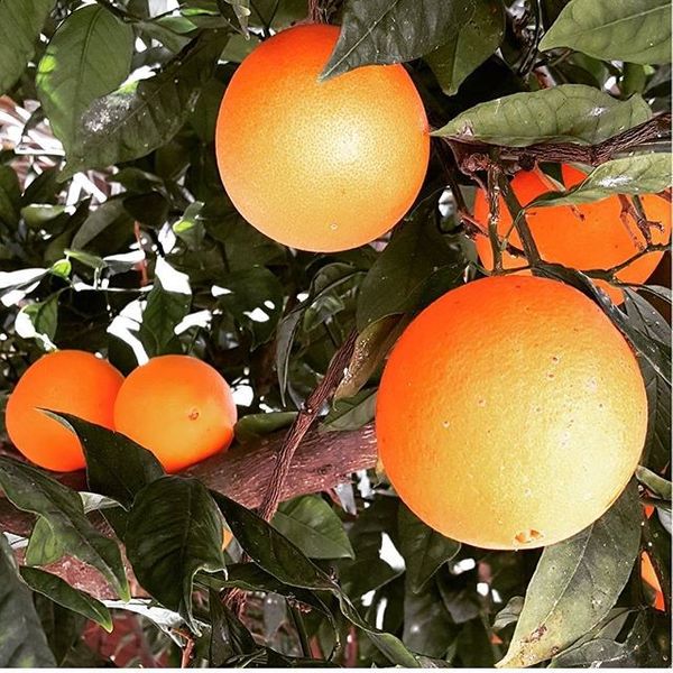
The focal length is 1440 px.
Camera-wise, the leaf near <547, 118> or the surface at <82, 48>, which is closer?
the leaf near <547, 118>
What depth would a depth sensor at the camera report for the surface at <233, 168>? A rough figure will do. Say it as you would aloud.
four hundred sixty-eight millimetres
What's the z-distance of the ripe orange fruit near <510, 413> from the camera? A rough figure will do. Say it as you would aloud.
four hundred twenty millimetres
In this picture, how far from the camera is the surface at <418, 462>? A rough figure will do. Say it as you would aloud.
four hundred thirty-three millimetres
How far away does the surface at <624, 33> sit from the point where this was shot? A rough figure will do. Say it as you would aloud.
four hundred twenty-eight millimetres
